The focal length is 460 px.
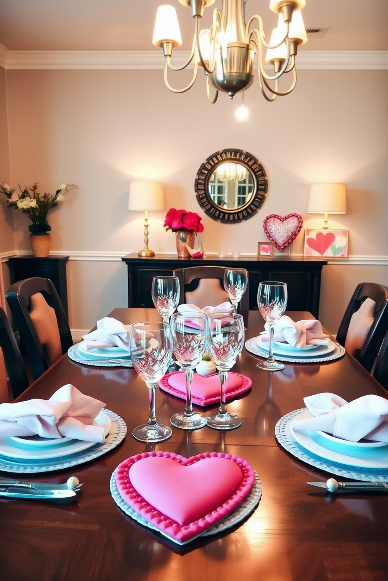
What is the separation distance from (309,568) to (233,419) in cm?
45

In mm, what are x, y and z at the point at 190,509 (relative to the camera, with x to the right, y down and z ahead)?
(-4, 323, 671)

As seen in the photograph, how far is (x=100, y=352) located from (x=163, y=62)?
3.42 m

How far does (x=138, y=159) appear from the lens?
4221 millimetres

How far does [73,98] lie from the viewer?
13.7 feet

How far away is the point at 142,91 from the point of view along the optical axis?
413cm

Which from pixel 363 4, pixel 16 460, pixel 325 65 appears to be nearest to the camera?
pixel 16 460

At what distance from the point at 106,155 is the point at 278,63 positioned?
8.09 feet

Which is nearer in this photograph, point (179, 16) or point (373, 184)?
point (179, 16)

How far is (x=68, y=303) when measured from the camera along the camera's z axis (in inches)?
175

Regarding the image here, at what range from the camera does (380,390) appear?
1234 mm

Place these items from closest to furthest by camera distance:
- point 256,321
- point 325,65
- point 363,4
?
point 256,321 → point 363,4 → point 325,65

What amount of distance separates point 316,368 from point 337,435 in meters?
0.56

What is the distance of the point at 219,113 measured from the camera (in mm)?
4123

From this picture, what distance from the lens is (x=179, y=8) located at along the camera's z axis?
3.17 m

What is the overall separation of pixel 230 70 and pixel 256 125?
2.50 m

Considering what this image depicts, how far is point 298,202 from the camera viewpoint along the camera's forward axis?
4.19 m

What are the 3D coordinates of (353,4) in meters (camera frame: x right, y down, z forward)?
(1.07, -1.93, 3.09)

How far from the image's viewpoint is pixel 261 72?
1.92 metres

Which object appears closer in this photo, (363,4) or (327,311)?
(363,4)

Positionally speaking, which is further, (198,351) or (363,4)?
(363,4)

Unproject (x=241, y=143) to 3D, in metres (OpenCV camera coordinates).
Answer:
(0.43, -1.34, 4.16)

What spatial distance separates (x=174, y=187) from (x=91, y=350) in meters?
2.94
